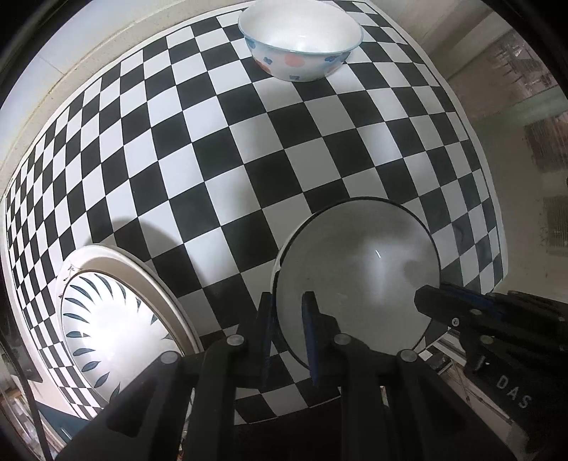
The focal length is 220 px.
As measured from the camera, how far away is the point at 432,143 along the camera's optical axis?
7.48 inches

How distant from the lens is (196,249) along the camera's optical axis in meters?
0.177

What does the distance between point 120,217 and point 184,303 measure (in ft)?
0.353

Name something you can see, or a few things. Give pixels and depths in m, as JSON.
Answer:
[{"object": "black-and-white checkered cloth", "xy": [248, 159], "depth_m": 0.178}]

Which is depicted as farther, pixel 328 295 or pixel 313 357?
pixel 328 295

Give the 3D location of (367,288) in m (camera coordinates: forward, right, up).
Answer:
(0.150, 0.061, -0.035)

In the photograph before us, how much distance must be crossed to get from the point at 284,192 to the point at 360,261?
8.3 cm

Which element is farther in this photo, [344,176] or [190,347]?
[344,176]

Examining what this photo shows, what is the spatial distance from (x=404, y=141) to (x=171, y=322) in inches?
10.80

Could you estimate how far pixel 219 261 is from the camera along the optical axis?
0.584 ft

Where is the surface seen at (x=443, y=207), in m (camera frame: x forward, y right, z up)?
(0.192, 0.175, 0.037)

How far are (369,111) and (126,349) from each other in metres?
0.357

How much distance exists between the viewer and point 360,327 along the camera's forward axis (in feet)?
0.475

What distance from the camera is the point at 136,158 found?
0.563 ft

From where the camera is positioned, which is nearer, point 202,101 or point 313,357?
point 313,357

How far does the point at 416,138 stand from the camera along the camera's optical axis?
0.189 metres

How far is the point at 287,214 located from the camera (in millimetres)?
181

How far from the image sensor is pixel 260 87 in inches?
7.00
